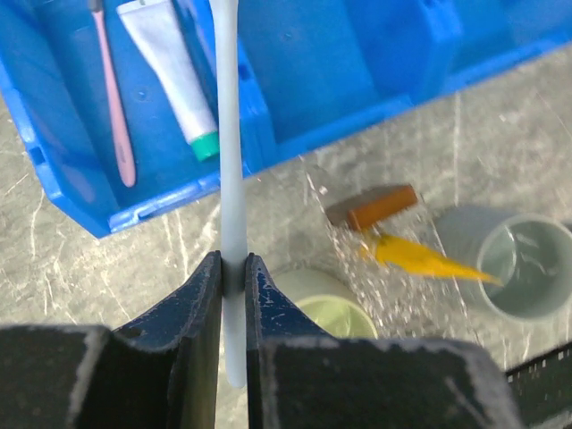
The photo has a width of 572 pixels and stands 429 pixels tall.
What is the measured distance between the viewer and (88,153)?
1.101ft

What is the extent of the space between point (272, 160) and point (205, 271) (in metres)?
0.215

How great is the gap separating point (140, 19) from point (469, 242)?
35.0 cm

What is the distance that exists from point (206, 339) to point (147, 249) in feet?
1.057

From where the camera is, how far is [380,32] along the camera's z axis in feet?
1.133

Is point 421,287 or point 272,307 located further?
point 421,287

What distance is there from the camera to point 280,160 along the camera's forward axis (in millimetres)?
328

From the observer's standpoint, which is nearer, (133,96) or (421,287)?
(133,96)

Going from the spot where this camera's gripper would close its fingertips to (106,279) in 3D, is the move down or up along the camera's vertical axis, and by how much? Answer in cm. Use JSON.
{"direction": "down", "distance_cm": 4.5}

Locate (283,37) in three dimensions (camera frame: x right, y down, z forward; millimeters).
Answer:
(-3, -173, 377)

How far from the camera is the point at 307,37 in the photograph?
38.0 centimetres

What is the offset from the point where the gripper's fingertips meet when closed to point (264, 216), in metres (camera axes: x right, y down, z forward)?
(-0.003, -0.016, 0.236)

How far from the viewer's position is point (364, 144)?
396mm

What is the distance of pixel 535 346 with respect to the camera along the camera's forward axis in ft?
1.425

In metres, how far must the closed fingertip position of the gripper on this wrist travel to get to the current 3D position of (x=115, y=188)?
0.258

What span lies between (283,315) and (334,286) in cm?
25.2

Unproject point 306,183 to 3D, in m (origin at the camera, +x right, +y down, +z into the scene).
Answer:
(0.019, -0.031, 0.389)

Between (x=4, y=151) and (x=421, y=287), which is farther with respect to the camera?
(x=421, y=287)

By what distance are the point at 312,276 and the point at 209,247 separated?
0.104 meters

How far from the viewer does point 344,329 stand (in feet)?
1.141

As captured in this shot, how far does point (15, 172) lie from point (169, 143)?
0.492 ft

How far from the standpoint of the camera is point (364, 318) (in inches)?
12.32

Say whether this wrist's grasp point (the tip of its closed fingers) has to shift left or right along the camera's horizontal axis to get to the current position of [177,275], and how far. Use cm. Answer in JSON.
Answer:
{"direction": "left", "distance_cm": 8.8}

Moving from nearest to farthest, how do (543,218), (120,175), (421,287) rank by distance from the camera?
(543,218)
(120,175)
(421,287)

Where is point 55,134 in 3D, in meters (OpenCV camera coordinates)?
(-0.174, -0.060, 0.276)

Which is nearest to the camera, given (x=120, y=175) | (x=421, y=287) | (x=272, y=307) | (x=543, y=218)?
(x=272, y=307)

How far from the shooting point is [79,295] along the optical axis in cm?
35.9
